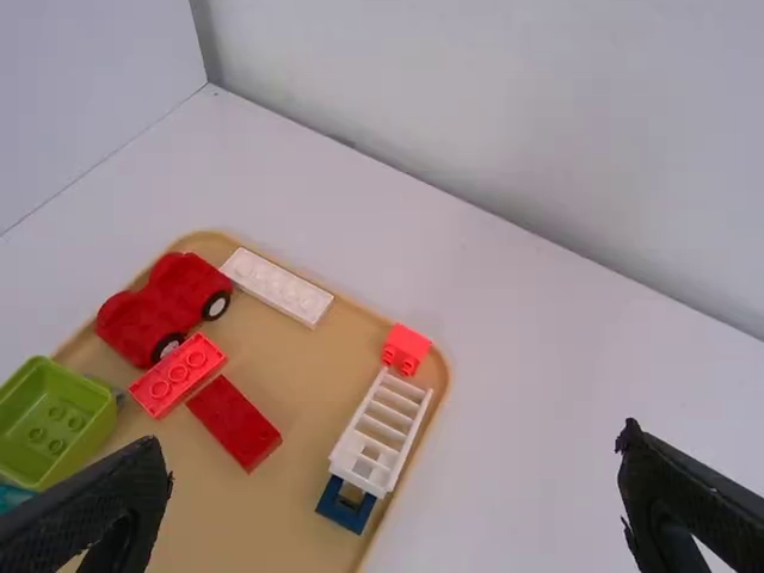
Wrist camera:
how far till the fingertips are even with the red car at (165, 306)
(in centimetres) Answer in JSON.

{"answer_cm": 24.3}

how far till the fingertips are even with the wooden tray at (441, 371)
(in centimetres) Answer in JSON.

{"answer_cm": 24.1}

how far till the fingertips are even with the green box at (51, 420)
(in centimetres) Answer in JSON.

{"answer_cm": 16.7}

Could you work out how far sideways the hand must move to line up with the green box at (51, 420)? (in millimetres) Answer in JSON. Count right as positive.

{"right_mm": -227}

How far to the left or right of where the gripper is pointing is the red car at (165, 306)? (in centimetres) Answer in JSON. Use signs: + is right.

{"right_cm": -17.4}

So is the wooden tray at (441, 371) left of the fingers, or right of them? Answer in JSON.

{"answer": "right"}

